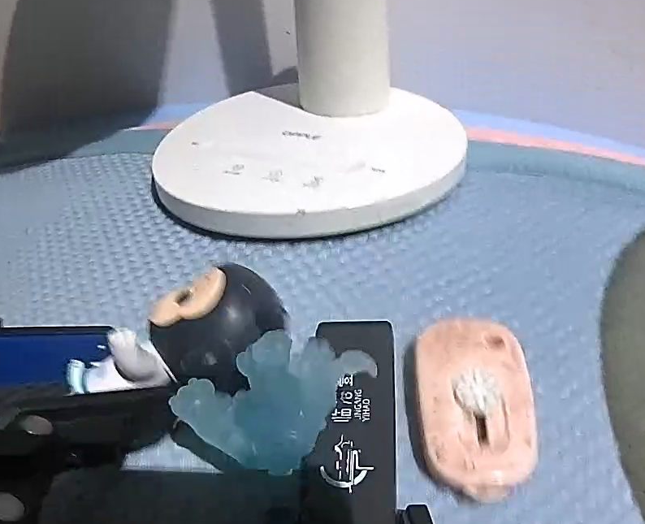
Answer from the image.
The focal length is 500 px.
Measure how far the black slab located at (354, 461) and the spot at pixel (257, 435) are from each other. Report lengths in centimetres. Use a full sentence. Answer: The black slab located at (354, 461) and the spot at pixel (257, 435) sit about 2.4 cm from each other.
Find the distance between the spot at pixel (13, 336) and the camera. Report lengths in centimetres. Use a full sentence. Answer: The depth of the spot at pixel (13, 336) is 12.6 cm.
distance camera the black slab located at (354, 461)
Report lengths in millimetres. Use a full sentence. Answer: In this image, the depth of the black slab located at (354, 461) is roughly 109 mm.
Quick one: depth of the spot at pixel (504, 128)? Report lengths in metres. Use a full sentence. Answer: The spot at pixel (504, 128) sits 0.292 m from the camera.
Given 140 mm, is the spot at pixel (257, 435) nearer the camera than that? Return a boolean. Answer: true
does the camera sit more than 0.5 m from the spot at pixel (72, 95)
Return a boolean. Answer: false
